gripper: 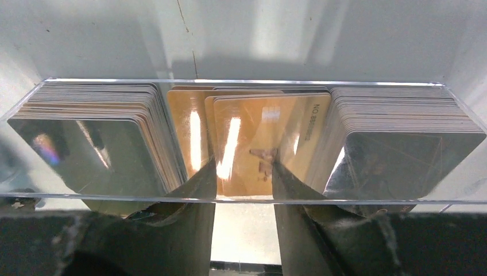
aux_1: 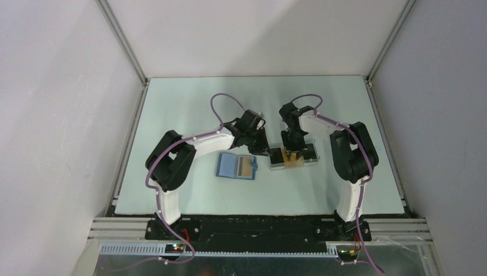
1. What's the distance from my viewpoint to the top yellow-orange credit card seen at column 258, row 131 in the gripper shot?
Approx. 12.4cm
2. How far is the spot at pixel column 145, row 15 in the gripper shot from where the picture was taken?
Approx. 9.5cm
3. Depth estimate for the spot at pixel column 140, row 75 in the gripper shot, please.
Approx. 11.5cm
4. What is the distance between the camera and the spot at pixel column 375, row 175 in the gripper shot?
Approx. 11.5cm
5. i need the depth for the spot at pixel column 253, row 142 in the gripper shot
Approx. 12.9cm
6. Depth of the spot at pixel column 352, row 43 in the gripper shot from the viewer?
Approx. 10.2cm
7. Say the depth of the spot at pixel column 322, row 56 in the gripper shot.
Approx. 10.6cm
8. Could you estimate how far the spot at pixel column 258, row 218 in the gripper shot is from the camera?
Approx. 22.4cm
